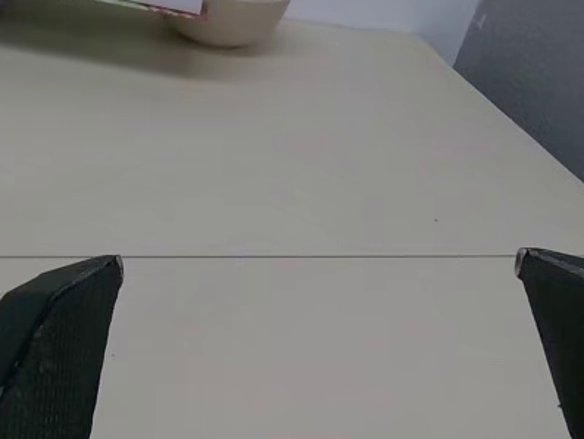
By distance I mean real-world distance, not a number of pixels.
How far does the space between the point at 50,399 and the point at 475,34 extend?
754 mm

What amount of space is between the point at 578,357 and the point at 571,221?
0.380 meters

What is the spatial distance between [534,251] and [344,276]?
19.8cm

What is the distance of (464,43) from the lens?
0.754 meters

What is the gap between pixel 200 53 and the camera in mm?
504

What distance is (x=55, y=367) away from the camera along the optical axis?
73 millimetres

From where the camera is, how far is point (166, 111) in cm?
40.9

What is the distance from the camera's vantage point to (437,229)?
36.5 cm

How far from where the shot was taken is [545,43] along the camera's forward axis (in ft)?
2.058

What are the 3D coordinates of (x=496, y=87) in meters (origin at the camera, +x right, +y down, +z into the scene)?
(0.240, -0.155, 0.693)

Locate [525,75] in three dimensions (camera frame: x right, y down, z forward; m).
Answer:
(0.258, -0.159, 0.652)

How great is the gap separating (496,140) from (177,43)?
0.981 ft

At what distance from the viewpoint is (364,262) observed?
314 millimetres

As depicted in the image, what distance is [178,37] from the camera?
20.50 inches

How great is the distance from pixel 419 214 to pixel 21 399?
0.333 meters

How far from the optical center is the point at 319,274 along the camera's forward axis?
0.296m

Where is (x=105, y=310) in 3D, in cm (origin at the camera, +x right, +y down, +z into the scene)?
(-3.1, 1.5, 9.5)
